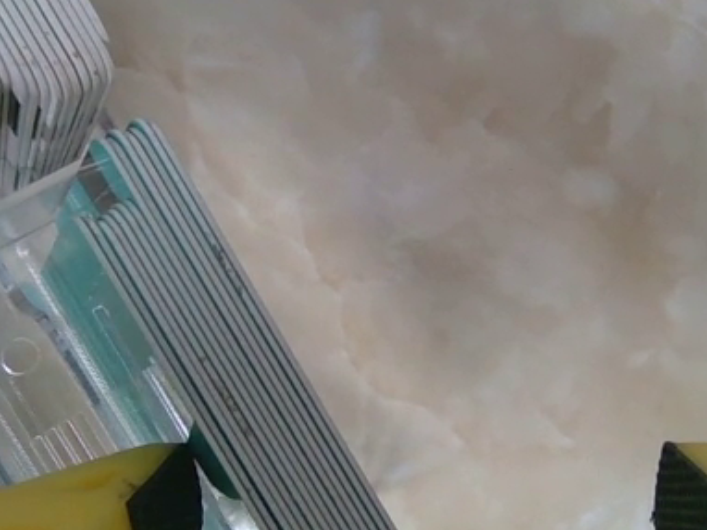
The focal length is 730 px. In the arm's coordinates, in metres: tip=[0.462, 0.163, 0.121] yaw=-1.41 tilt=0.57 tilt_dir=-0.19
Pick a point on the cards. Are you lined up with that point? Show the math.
Cards: pixel (232, 362)
Going straight down, the gripper lands at: (338, 366)
Error right in the image ≈ -0.026 m
Error up in the image ≈ 0.015 m
Image right, in the arm's axes = (cos(yaw), sin(yaw)) = (cos(-1.41), sin(-1.41)) = (0.160, -0.987)
Image up, in the arm's axes = (-sin(yaw), cos(yaw)) = (0.987, 0.160)
Move = error right × image right + error up × image up = -0.026 × (0.160, -0.987) + 0.015 × (0.987, 0.160) = (0.011, 0.028) m
Target = tip + move = (0.462, 0.163) + (0.011, 0.028) = (0.473, 0.191) m
Distance to move = √(0.011² + 0.028²) = 0.030 m
Lined up (within 0.02 m)? 0.030 ≥ 0.02, so no
